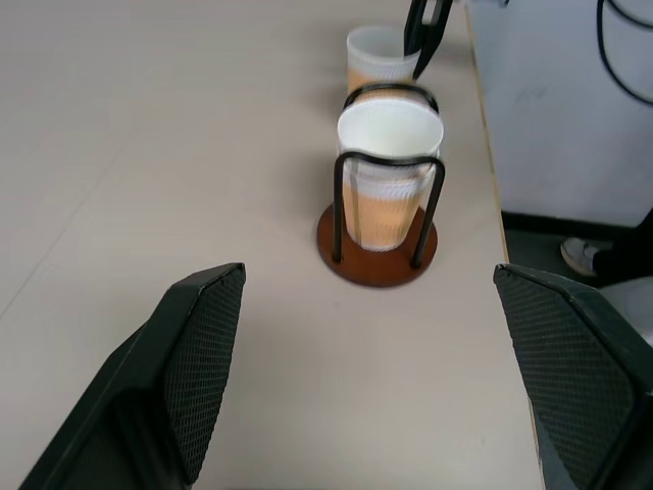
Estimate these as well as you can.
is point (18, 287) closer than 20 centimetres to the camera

No.

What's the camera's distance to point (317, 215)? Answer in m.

0.368 metres.

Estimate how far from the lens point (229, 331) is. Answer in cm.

9.2 centimetres.

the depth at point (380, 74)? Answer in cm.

37.3 centimetres.

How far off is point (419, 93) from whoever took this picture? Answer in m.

0.305 metres.

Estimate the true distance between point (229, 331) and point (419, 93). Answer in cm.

26.9 centimetres.

